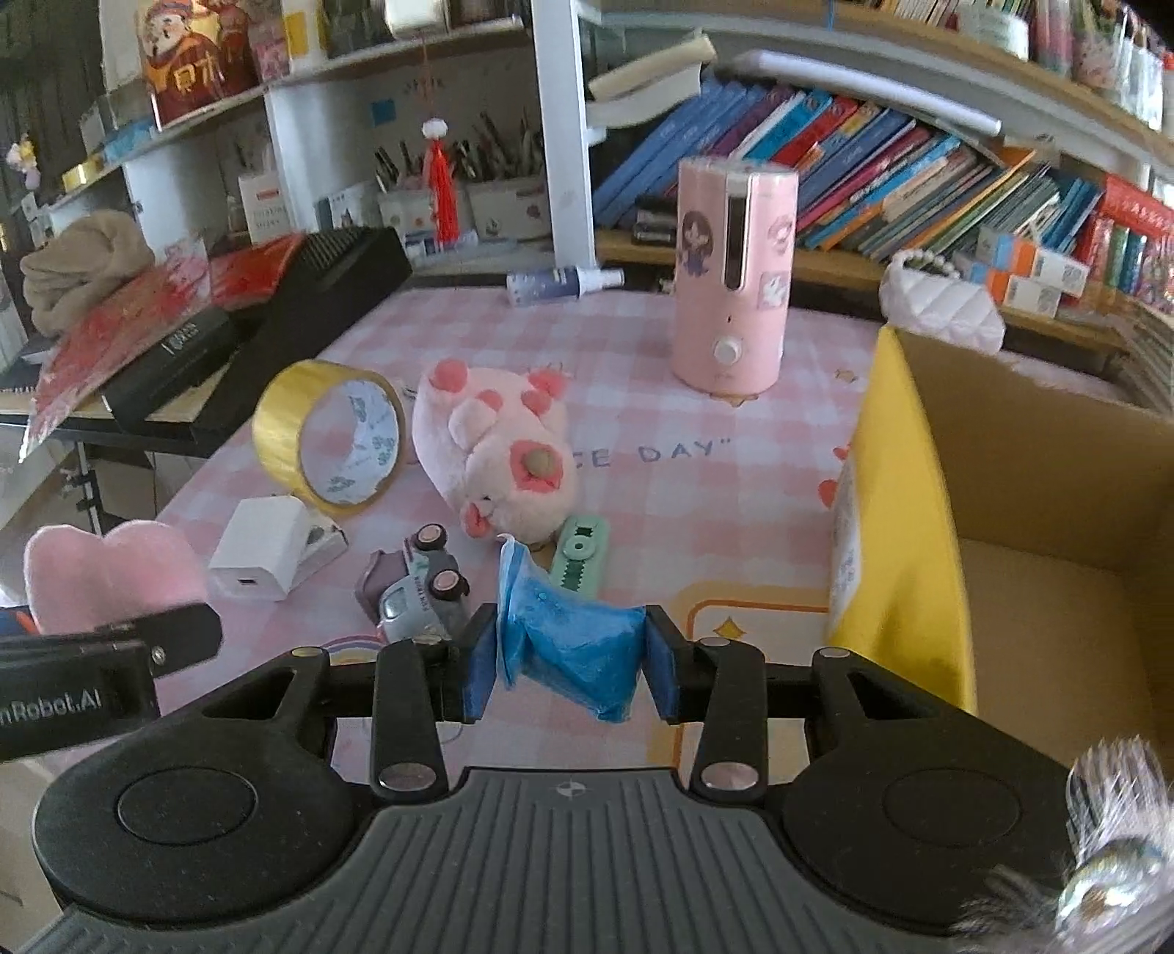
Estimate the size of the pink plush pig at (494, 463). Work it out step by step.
Real size ≈ 8.9 cm
Edges: (486, 538), (505, 370)
Apparent size = √((505 − 486)² + (538 − 370)²) = 169 px
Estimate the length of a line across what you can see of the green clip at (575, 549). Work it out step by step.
Real size ≈ 2.5 cm
Edges: (557, 542), (604, 562)
Apparent size = √((604 − 557)² + (562 − 542)²) = 51 px
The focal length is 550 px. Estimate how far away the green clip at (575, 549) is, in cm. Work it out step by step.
Distance from the camera = focal length × real size / apparent size = 550 × 2.5 / 51 = 27.0 cm
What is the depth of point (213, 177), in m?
0.81
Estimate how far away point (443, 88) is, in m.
0.68
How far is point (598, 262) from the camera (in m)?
0.56
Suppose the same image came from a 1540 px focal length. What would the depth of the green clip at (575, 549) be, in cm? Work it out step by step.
Distance from the camera = focal length × real size / apparent size = 1540 × 2.5 / 51 = 75.5 cm
